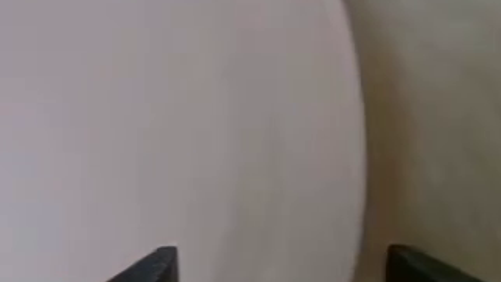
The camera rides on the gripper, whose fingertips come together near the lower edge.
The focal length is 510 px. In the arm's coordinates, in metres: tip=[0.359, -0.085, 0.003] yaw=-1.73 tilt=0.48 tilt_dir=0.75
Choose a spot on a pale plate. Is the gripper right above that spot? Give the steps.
Pale plate: pixel (58, 95)
Where the gripper would land: (297, 269)
Error right in the picture ≈ -0.073 m
Error up in the picture ≈ 0.044 m
Picture right, in the arm's axes = (cos(yaw), sin(yaw)) = (cos(-1.73), sin(-1.73)) = (-0.159, -0.987)
Picture up, in the arm's axes = (-sin(yaw), cos(yaw)) = (0.987, -0.159)
Move = error right × picture right + error up × picture up = -0.073 × (-0.159, -0.987) + 0.044 × (0.987, -0.159) = (0.055, 0.065) m
New position = tip + move = (0.359, -0.085) + (0.055, 0.065) = (0.414, -0.020) m
Distance to move = √(0.055² + 0.065²) = 0.085 m
Lined up (within 0.02 m)? 0.085 ≥ 0.02, so no
